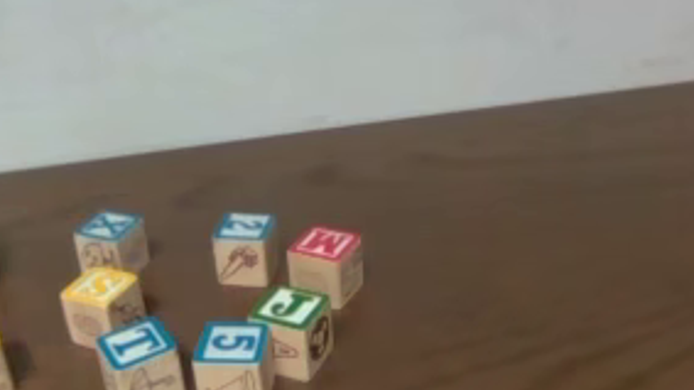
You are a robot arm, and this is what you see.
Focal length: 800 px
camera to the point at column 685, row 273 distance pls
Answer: 43.8 centimeters
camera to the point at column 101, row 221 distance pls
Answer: 44.4 centimeters
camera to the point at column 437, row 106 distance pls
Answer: 65.8 centimeters
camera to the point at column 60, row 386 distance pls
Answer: 36.7 centimeters
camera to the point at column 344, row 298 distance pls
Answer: 41.7 centimeters
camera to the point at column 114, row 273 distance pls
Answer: 39.7 centimeters
